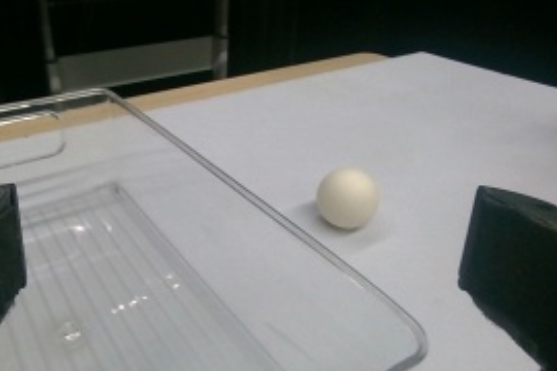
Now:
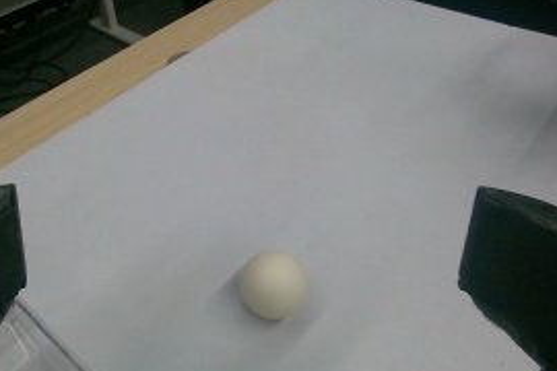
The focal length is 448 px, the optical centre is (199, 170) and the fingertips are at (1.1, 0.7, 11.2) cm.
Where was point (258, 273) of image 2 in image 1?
[335, 181]
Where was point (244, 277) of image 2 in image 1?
[323, 186]
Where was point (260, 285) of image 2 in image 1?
[336, 192]
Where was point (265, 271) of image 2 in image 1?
[341, 179]
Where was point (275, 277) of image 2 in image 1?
[350, 186]
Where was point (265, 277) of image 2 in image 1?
[341, 185]
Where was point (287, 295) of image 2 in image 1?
[360, 206]
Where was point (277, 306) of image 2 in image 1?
[350, 214]
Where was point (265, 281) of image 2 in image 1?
[340, 189]
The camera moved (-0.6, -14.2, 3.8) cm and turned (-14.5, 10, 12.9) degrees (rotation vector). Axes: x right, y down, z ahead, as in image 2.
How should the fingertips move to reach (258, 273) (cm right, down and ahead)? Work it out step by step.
In image 1: (335, 181)
Lens distortion: small
Corrected for the turn = (335, 181) rotated by (14.5, -10, -12.9) degrees = (243, 46)
Disparity in y = 46 - 273 = -227 px
Pixels from centre = 46 - 170 = -124 px
Depth = (focal length * move down - pixels from centre * move ahead) / disparity = (448 * (-14.2) - (-124) * 3.8) / (-227) = (-6361.6 - (-471.2)) / (-227) = -5890.4 / (-227) = 25.9 cm
Right of the camera = (x - centre x) * depth / focal length = (258 - 199) * 25.9 / 448 = 3.4 cm
Down from the camera = (y - centre y) * depth / focal length = (273 - 170) * 25.9 / 448 = 6.0 cm
Offset = (right, down, depth) - fingertips = (3.4, 6.0, 25.9) - (1.1, 0.7, 11.2) = (2.3, 5.3, 14.7) cm
Between the fingers? no
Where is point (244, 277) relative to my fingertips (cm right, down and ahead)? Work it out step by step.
In image 1: (323, 186)
Lens distortion: small
Corrected for the turn = (323, 186) rotated by (14.5, -10, -12.9) degrees = (232, 53)
Disparity in y = 53 - 277 = -224 px
Pixels from centre = 53 - 170 = -117 px
Depth = (focal length * move down - pixels from centre * move ahead) / disparity = (448 * (-14.2) - (-117) * 3.8) / (-224) = (-6361.6 - (-444.6)) / (-224) = -5917 / (-224) = 26.4 cm
Right of the camera = (x - centre x) * depth / focal length = (244 - 199) * 26.4 / 448 = 2.7 cm
Down from the camera = (y - centre y) * depth / focal length = (277 - 170) * 26.4 / 448 = 6.3 cm
Offset = (right, down, depth) - fingertips = (2.7, 6.3, 26.4) - (1.1, 0.7, 11.2) = (1.6, 5.6, 15.2) cm
Between the fingers? no
